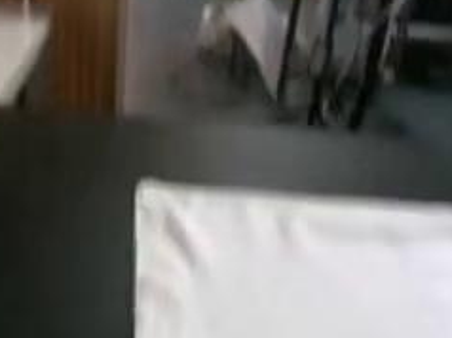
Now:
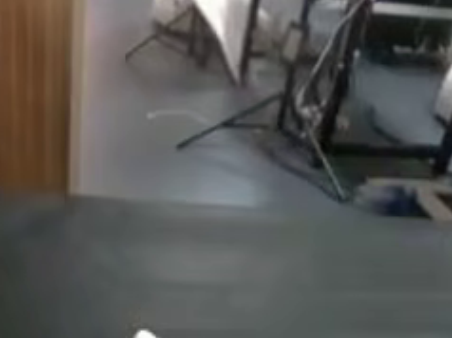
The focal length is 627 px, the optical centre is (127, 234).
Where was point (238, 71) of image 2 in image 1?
[275, 89]
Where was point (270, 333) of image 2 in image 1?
[219, 171]
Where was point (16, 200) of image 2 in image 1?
[77, 114]
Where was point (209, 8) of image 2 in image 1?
[249, 32]
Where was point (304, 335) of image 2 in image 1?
[239, 172]
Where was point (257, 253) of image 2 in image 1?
[221, 141]
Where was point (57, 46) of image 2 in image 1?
[107, 44]
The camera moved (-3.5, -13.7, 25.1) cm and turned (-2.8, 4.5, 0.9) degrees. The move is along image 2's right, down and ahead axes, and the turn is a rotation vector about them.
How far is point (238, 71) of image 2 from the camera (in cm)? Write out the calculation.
In image 1: (275, 89)
Lens distortion: small
With the camera's turn undone = (275, 89) rotated by (2.8, -4.5, -0.9) degrees = (223, 57)
Disparity in x = 223 - 238 = -15 px
Pixels from centre = 223 - 127 = 96 px
Depth = (focal length * move right - pixels from centre * move ahead) / disparity = (627 * (-3.5) - 96 * 25.1) / (-15) = (-2194.5 - 2409.6) / (-15) = -4604.1 / (-15) = 306.9 cm
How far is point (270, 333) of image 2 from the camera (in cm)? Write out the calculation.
In image 1: (219, 171)
Lens distortion: small
With the camera's turn undone = (219, 171) rotated by (2.8, -4.5, -0.9) degrees = (168, 139)
Disparity in y = 139 - 333 = -194 px
Pixels from centre = 139 - 234 = -95 px
Depth = (focal length * move down - pixels from centre * move ahead) / disparity = (627 * (-13.7) - (-95) * 25.1) / (-194) = (-8589.9 - (-2384.5)) / (-194) = -6205.4 / (-194) = 32.0 cm
